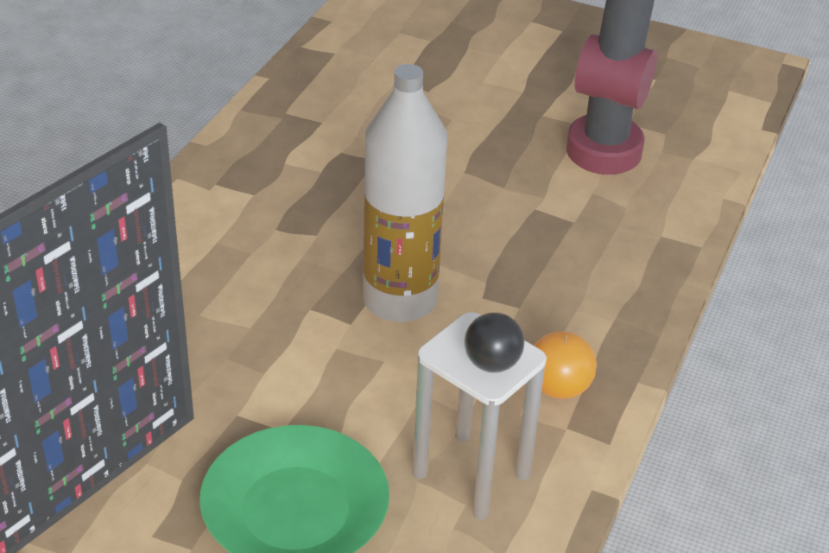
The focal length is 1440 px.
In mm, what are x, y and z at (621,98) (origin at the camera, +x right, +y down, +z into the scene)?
(261, -224, 1820)

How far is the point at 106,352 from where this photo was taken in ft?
4.026

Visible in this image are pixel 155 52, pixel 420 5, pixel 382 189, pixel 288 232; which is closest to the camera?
pixel 382 189

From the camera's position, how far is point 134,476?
4.830ft

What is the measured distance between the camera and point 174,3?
3399 mm

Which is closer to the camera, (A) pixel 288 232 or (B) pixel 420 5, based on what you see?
(A) pixel 288 232

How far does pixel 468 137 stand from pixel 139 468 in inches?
27.52

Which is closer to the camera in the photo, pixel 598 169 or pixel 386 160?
pixel 386 160

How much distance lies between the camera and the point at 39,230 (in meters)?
1.095

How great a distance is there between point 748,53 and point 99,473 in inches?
49.13

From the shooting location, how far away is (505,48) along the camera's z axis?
2118mm

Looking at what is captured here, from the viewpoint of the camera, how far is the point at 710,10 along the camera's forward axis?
3461mm

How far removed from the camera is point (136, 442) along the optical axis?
4.336 ft

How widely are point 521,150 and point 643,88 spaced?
0.627 feet

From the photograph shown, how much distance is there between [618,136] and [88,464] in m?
0.886

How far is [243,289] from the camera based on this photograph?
1.696 metres

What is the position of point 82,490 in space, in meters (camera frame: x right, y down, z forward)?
(-0.297, 0.191, 1.288)
